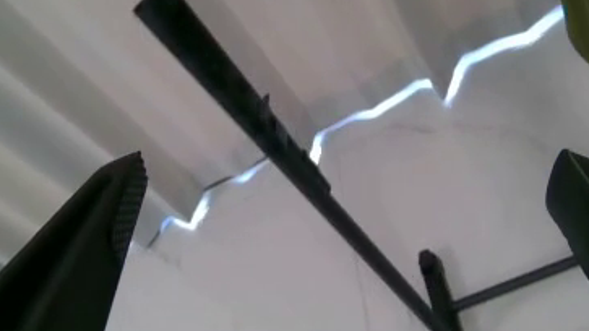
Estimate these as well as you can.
Query: Say the depth of the point at (15, 67). Use metres. No need to be exact.
Result: ~1.2 meters
Query: Which is farther from the spot the photo was taken from, the point at (536, 135) or the point at (172, 252)?
Result: The point at (172, 252)
Query: Camera-wise, the point at (419, 81) or the point at (309, 323), which is closer?
Result: The point at (309, 323)
Query: Range to the point at (99, 54) (metres)? No need to be exact.
Result: ~1.3 meters
Query: Tell me the distance from the viewpoint to the point at (481, 44). Use metres. No need to be exact.
Result: ~1.3 meters
Query: Length of the straight line joining the point at (172, 252) and the point at (99, 54) (metres)? No need to be exact.
Result: ~0.6 meters
Query: What's the straight distance from the point at (536, 135) over to the point at (481, 44) (metres)? No need to be exact.
Result: ~0.3 meters
